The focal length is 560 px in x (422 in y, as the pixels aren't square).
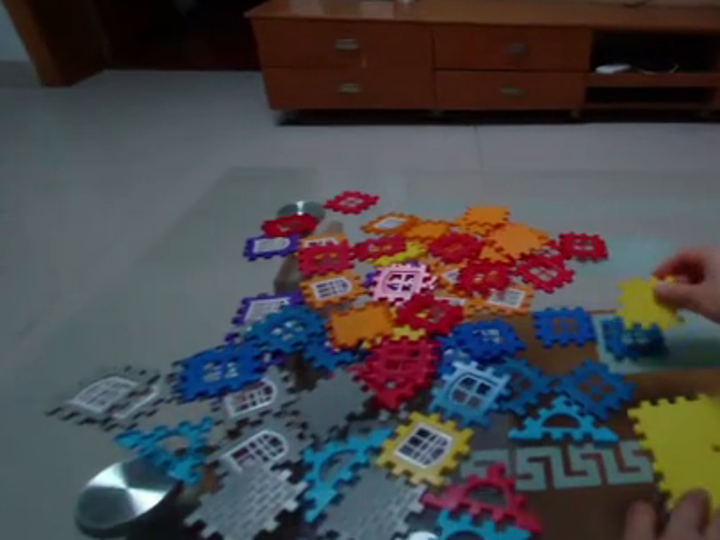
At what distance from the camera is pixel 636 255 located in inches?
23.10

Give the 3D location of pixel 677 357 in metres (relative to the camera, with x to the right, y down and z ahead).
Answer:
(0.261, 0.106, 0.462)

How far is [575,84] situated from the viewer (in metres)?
1.71

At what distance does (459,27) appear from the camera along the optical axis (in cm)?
164.2

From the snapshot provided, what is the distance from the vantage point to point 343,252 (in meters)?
0.64

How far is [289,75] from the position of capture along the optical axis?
5.974 ft

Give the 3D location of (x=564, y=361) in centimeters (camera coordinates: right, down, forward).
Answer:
(16.5, 10.3, 47.9)

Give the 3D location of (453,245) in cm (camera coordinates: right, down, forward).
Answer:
(9.5, -3.0, 62.0)

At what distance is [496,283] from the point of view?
1.860 ft

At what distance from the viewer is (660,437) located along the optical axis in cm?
40.9

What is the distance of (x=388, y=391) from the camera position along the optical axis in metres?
0.47

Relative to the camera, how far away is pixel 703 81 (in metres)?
1.59
